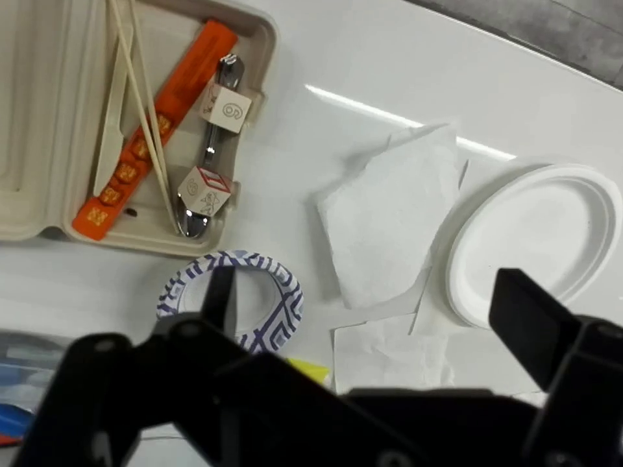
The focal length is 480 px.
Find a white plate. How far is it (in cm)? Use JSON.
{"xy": [542, 229], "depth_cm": 56.0}
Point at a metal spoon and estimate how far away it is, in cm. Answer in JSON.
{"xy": [193, 222], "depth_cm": 44.5}
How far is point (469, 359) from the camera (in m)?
0.653
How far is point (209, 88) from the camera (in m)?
0.401
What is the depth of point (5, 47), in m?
0.370
